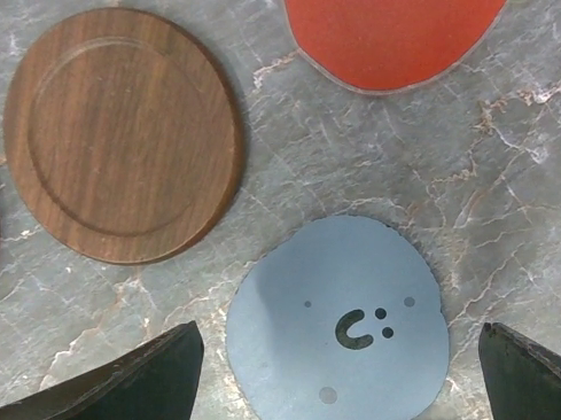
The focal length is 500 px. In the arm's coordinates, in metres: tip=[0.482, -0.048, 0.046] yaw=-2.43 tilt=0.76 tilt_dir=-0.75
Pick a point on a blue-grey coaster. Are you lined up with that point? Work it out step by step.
Blue-grey coaster: pixel (337, 327)
Where the gripper would land if it went straight down: (348, 311)
Offset right in the picture ~ -0.004 m
Offset up in the picture ~ -0.007 m
Picture right, in the arm's axes = (cos(yaw), sin(yaw)) = (cos(-2.43), sin(-2.43)) = (-0.757, -0.653)
Picture up, in the arm's axes = (-sin(yaw), cos(yaw)) = (0.653, -0.757)
Move = offset right * picture right + offset up * picture up = -0.004 * (-0.757, -0.653) + (-0.007) * (0.653, -0.757) = (-0.002, 0.008) m
New position = tip + move = (0.482, -0.048) + (-0.002, 0.008) = (0.480, -0.040) m
Distance to move = sqrt((-0.002)**2 + 0.008**2) = 0.008 m
Lined up (within 0.02 m)? 0.008 < 0.02, so yes
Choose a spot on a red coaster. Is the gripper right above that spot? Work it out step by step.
Red coaster: pixel (384, 43)
Where the gripper would land if it went straight down: (348, 311)
Offset right in the picture ~ 0.012 m
Offset up in the picture ~ 0.093 m
Picture right, in the arm's axes = (cos(yaw), sin(yaw)) = (cos(-2.43), sin(-2.43)) = (-0.757, -0.653)
Picture up, in the arm's axes = (-sin(yaw), cos(yaw)) = (0.653, -0.757)
Move = offset right * picture right + offset up * picture up = 0.012 * (-0.757, -0.653) + 0.093 * (0.653, -0.757) = (0.052, -0.078) m
New position = tip + move = (0.482, -0.048) + (0.052, -0.078) = (0.534, -0.126) m
Distance to move = sqrt(0.052**2 + (-0.078)**2) = 0.094 m
Lined up (within 0.02 m)? 0.094 >= 0.02, so no
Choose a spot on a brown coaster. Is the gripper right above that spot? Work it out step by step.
Brown coaster: pixel (125, 152)
Where the gripper would land if it went straight down: (348, 311)
Offset right in the picture ~ -0.080 m
Offset up in the picture ~ 0.057 m
Picture right, in the arm's axes = (cos(yaw), sin(yaw)) = (cos(-2.43), sin(-2.43)) = (-0.757, -0.653)
Picture up, in the arm's axes = (-sin(yaw), cos(yaw)) = (0.653, -0.757)
Move = offset right * picture right + offset up * picture up = -0.080 * (-0.757, -0.653) + 0.057 * (0.653, -0.757) = (0.098, 0.009) m
New position = tip + move = (0.482, -0.048) + (0.098, 0.009) = (0.580, -0.039) m
Distance to move = sqrt(0.098**2 + 0.009**2) = 0.098 m
Lined up (within 0.02 m)? 0.098 >= 0.02, so no
